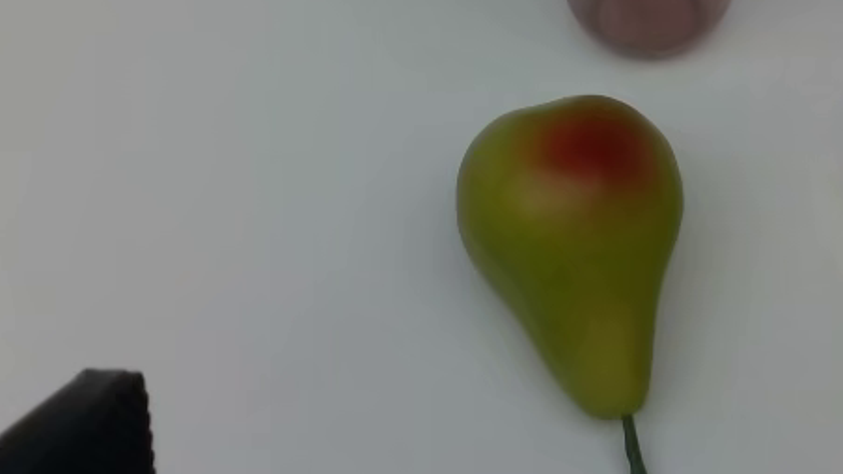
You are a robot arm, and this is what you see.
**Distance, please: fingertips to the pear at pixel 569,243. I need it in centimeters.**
Roughly 21.1 cm

